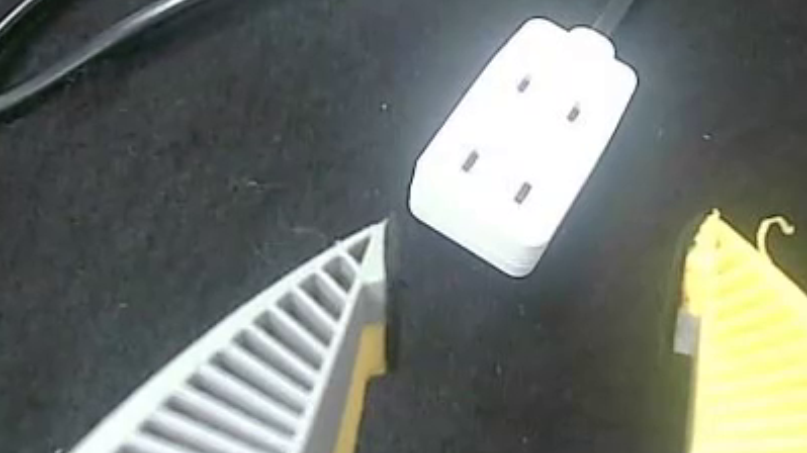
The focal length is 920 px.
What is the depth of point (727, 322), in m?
0.106
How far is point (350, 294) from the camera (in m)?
0.109
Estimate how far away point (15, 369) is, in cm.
17.0
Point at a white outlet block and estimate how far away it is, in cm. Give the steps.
Location: (524, 138)
Opposite edges: (461, 98), (588, 174)
Apparent size = sqrt((588 - 461)^2 + (174 - 98)^2) = 148 px
Actual size ≈ 2.9 cm
Distance from the camera = focal length * actual size / apparent size = 920 * 2.9 / 148 = 18.0 cm
